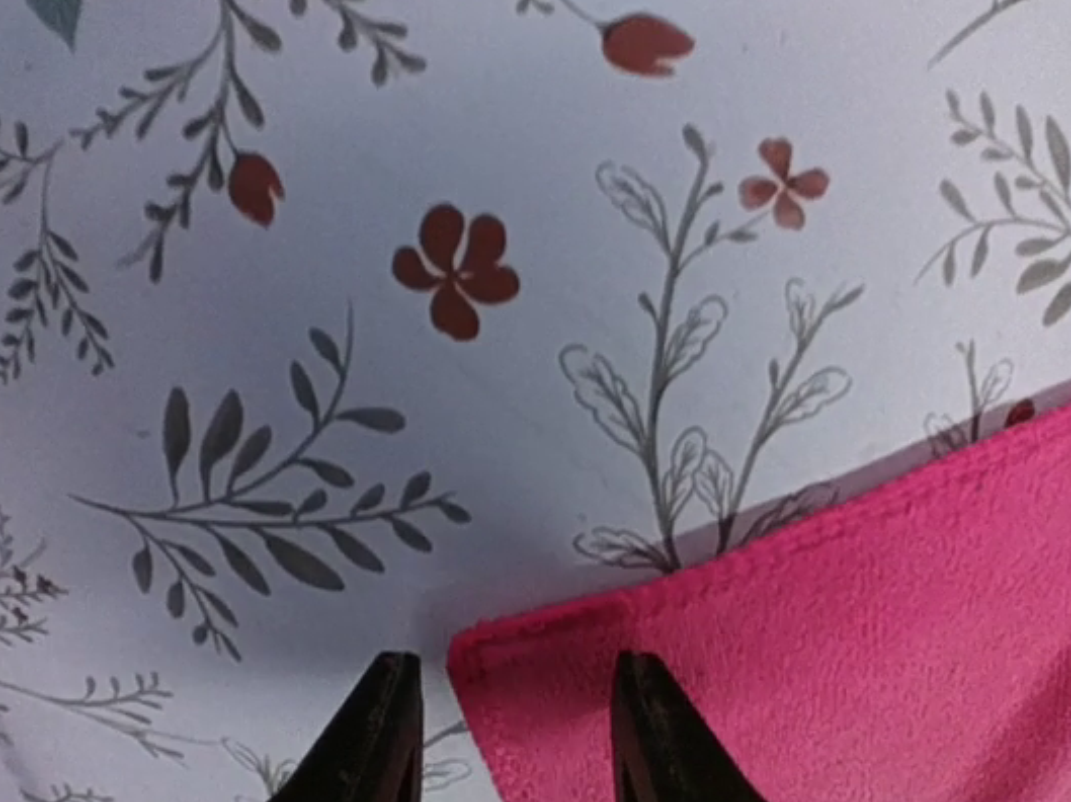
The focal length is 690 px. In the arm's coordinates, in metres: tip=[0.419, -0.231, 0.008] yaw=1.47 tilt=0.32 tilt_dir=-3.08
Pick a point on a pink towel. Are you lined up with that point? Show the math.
Pink towel: at (934, 655)
Where the gripper would land: (519, 666)
Error right in the image ≈ 0.071 m
Error up in the image ≈ -0.003 m
Image right, in the arm's axes = (cos(yaw), sin(yaw)) = (cos(1.47), sin(1.47)) = (0.101, 0.995)
Image up, in the arm's axes = (-sin(yaw), cos(yaw)) = (-0.995, 0.101)
Move = error right × image right + error up × image up = 0.071 × (0.101, 0.995) + (-0.003) × (-0.995, 0.101) = (0.010, 0.070) m
New position = tip + move = (0.419, -0.231) + (0.010, 0.070) = (0.429, -0.161) m
Distance to move = √(0.010² + 0.070²) = 0.071 m
Lined up (within 0.02 m)? 0.071 ≥ 0.02, so no
